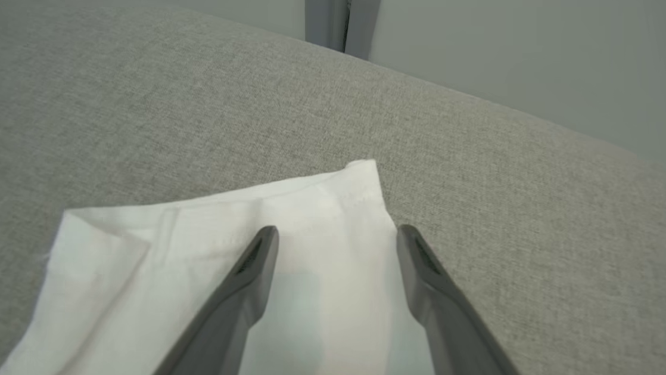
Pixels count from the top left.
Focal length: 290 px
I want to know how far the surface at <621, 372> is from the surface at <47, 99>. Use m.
0.23
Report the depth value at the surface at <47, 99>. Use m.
0.12
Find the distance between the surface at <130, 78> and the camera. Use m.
0.13
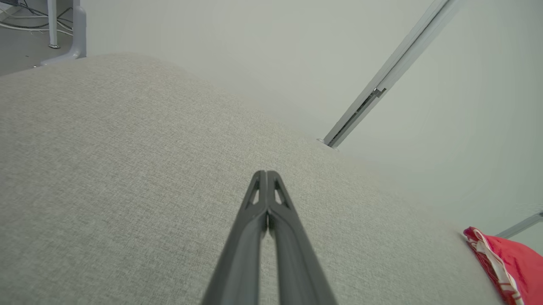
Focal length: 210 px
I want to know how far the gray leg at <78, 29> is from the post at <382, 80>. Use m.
1.07
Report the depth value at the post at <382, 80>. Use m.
0.68
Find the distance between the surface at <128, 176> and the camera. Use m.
0.18
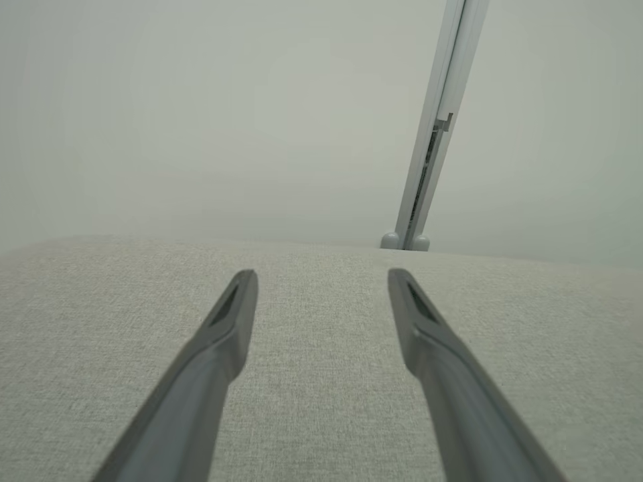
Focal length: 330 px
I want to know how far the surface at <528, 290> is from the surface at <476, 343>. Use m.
0.13
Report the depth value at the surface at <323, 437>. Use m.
0.18
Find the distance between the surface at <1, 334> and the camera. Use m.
0.23
